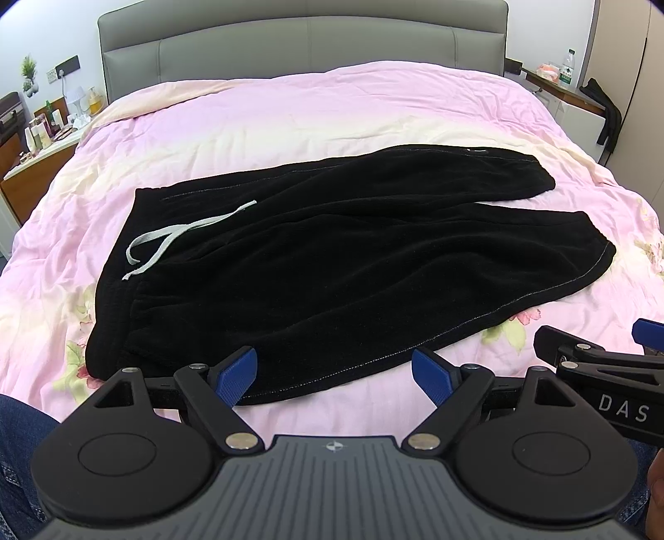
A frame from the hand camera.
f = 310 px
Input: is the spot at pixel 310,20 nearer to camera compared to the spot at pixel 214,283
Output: No
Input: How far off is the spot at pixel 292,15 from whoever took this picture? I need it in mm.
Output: 869 mm
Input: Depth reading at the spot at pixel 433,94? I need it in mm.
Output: 770 mm
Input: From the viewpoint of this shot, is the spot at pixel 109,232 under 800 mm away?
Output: Yes
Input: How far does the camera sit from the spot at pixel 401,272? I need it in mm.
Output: 362 mm
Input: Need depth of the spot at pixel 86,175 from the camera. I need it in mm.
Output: 528 mm
